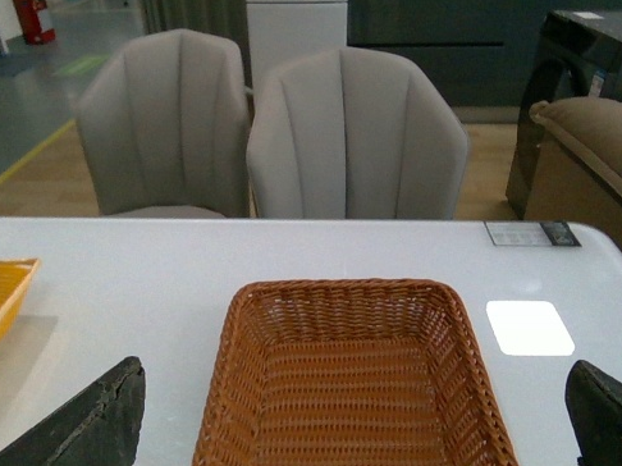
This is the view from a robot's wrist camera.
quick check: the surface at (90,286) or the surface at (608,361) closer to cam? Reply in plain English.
I'd say the surface at (608,361).

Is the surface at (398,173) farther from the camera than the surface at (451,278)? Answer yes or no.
yes

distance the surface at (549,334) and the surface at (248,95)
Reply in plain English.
It's about 938 millimetres.

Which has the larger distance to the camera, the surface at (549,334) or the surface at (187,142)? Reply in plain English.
The surface at (187,142) is deeper.

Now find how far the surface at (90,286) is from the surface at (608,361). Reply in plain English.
~645 millimetres

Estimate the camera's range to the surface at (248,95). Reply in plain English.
About 1284 millimetres.

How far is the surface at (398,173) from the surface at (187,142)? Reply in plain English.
Just about 597 millimetres.

